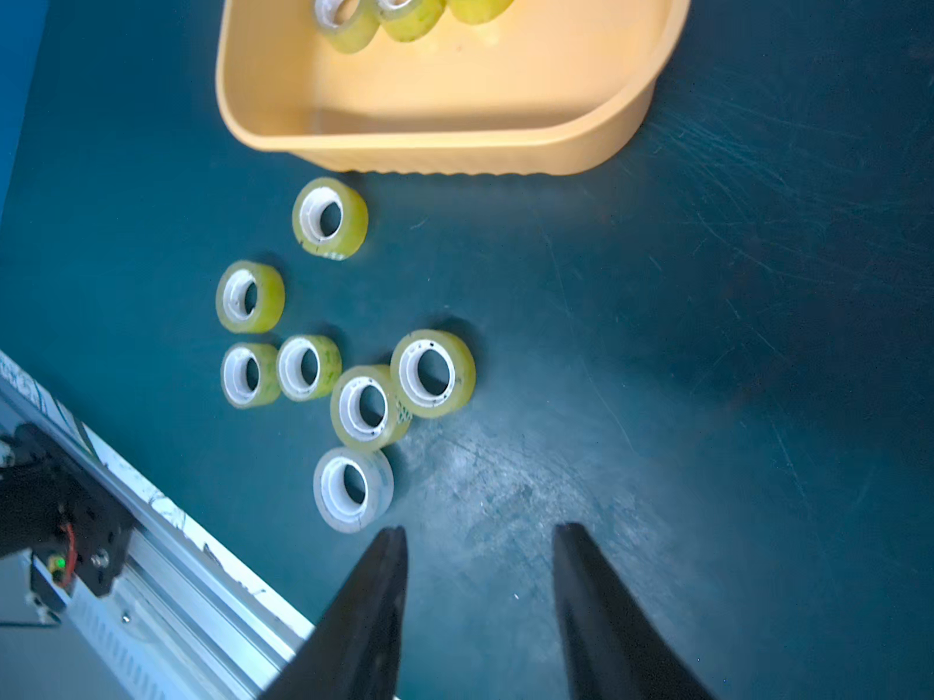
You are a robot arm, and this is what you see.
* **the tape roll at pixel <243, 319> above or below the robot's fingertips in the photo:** above
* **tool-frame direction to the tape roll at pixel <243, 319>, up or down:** down
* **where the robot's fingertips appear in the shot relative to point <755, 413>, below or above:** below
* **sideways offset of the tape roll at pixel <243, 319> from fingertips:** 16.4 cm to the left
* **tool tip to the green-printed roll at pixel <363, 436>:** 15.6 cm
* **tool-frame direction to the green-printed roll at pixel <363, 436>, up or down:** down
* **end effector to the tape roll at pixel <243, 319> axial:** 19.5 cm
